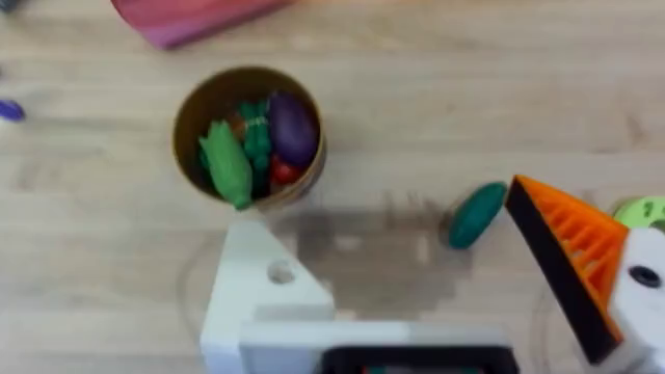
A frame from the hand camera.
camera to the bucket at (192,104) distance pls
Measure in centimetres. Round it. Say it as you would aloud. thirty-eight centimetres
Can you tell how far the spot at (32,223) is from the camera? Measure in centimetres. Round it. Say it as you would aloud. forty-five centimetres
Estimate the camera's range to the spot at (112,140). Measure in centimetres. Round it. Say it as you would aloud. forty-eight centimetres
